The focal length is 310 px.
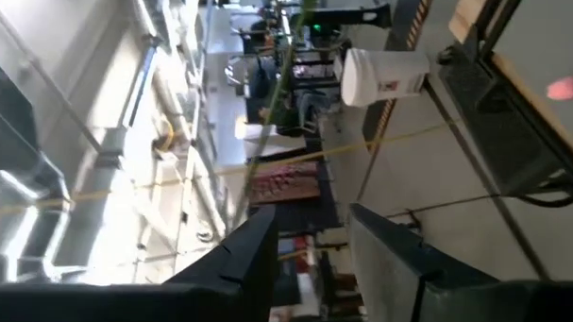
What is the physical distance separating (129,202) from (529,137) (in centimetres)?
354.8

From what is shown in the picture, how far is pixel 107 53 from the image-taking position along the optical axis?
3.564 m

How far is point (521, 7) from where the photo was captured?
526mm

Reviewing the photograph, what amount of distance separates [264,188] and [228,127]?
1.277 metres

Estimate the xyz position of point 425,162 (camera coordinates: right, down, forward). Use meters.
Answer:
(1.128, 0.015, 2.461)

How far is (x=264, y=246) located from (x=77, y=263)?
2.990 metres

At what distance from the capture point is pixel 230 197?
5501mm

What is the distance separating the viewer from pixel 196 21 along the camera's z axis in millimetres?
5009

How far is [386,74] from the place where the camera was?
2.265 meters

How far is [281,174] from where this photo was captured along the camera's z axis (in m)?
5.578

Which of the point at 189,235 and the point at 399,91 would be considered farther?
the point at 189,235

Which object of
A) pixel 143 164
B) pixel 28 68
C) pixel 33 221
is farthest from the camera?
pixel 143 164

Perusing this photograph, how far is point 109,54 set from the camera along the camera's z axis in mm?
3626

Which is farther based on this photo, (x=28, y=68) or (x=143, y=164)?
(x=143, y=164)

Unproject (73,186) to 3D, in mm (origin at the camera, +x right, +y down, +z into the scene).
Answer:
(-1989, 238, 2857)

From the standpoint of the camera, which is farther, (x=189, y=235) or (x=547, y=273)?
(x=189, y=235)

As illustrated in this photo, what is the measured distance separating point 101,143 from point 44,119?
24.64 inches

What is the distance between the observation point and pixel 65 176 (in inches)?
110.37

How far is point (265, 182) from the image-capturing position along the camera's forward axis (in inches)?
216.57

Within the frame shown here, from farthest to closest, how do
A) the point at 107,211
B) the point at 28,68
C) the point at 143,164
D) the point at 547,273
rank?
the point at 143,164 > the point at 107,211 > the point at 28,68 > the point at 547,273

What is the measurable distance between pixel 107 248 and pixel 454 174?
3039 mm

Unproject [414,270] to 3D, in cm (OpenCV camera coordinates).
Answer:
(2.7, 2.3, 6.4)

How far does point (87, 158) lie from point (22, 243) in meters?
1.280
